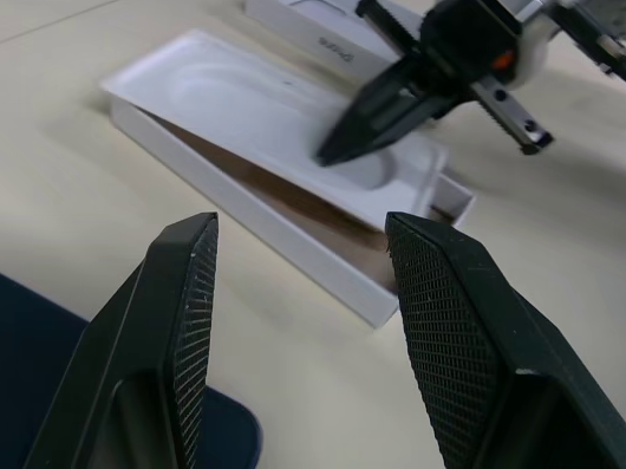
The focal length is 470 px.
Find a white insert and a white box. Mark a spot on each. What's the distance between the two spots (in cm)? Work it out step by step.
White insert: pixel (250, 108), depth ≈ 26.0 cm
White box: pixel (319, 2), depth ≈ 39.9 cm
Offset across the image ≈ 12.8 cm
Depth offset = 39.9 − 26.0 = 13.9 cm
Total distance = √(offset across the image² + depth offset²) = √(12.8² + 13.9²) = 18.9 cm
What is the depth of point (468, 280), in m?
0.070
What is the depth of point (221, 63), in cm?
28.7
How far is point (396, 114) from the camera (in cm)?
22.5
